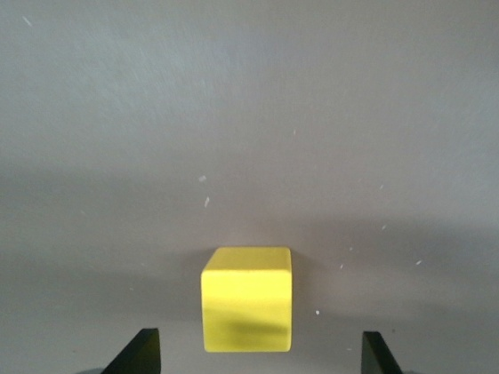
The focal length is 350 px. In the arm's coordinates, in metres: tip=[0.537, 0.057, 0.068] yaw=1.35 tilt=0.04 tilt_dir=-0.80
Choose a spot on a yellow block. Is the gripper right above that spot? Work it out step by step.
Yellow block: pixel (245, 280)
Where the gripper would land: (266, 321)
Error right in the image ≈ -0.010 m
Error up in the image ≈ 0.022 m
Image right, in the arm's axes = (cos(yaw), sin(yaw)) = (cos(1.35), sin(1.35)) = (0.219, 0.976)
Image up, in the arm's axes = (-sin(yaw), cos(yaw)) = (-0.976, 0.219)
Move = error right × image right + error up × image up = -0.010 × (0.219, 0.976) + 0.022 × (-0.976, 0.219) = (-0.024, -0.005) m
Target = tip + move = (0.537, 0.057) + (-0.024, -0.005) = (0.513, 0.052) m
Distance to move = √((-0.024)² + (-0.005)²) = 0.025 m
Lined up (within 0.02 m)? 0.025 ≥ 0.02, so no
